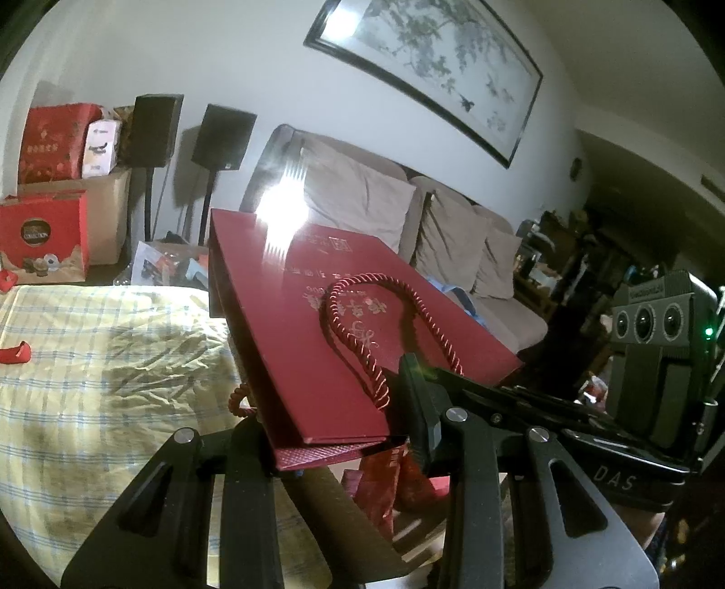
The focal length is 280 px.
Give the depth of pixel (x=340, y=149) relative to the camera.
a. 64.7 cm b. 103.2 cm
b. 103.2 cm
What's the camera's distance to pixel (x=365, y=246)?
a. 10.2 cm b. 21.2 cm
b. 21.2 cm
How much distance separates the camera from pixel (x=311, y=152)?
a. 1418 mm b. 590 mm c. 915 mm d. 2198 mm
c. 915 mm
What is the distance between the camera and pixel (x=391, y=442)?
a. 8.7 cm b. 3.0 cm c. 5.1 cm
a. 8.7 cm
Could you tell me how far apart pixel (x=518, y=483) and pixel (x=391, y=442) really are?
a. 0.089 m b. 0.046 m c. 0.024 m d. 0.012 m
b. 0.046 m
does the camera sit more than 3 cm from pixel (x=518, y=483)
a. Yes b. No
a. Yes
